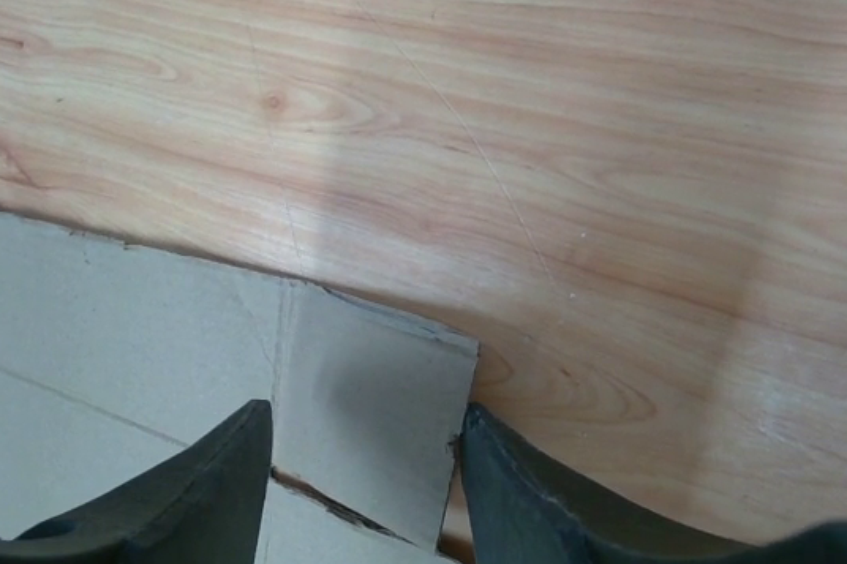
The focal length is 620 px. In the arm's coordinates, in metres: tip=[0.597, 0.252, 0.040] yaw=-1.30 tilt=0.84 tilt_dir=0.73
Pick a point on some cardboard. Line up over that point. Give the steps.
Cardboard: at (49, 360)
Spot straight below the gripper: (374, 399)
Error right in the picture ≈ -0.131 m
Error up in the picture ≈ -0.001 m
Picture right, in the arm's axes = (cos(yaw), sin(yaw)) = (cos(-1.30), sin(-1.30)) = (0.267, -0.964)
Picture up, in the arm's axes = (-sin(yaw), cos(yaw)) = (0.964, 0.267)
Move = error right × picture right + error up × picture up = -0.131 × (0.267, -0.964) + (-0.001) × (0.964, 0.267) = (-0.036, 0.126) m
Target = tip + move = (0.597, 0.252) + (-0.036, 0.126) = (0.561, 0.378) m
Length of the move = √((-0.036)² + 0.126²) = 0.131 m
Lined up before moving (within 0.02 m)? 0.131 ≥ 0.02, so no
